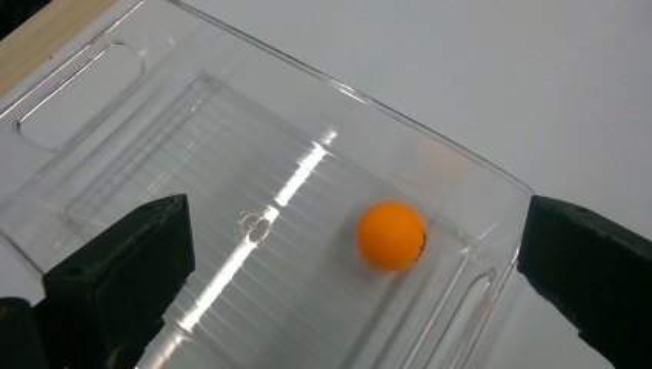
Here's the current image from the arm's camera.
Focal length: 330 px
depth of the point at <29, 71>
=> 320 mm
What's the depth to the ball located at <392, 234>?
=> 181 mm
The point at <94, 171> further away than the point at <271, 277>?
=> yes
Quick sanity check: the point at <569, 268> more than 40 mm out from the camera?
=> yes
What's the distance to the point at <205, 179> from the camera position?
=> 248 mm
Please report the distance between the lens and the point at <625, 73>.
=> 260 mm
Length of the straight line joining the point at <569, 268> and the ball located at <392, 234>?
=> 108 mm
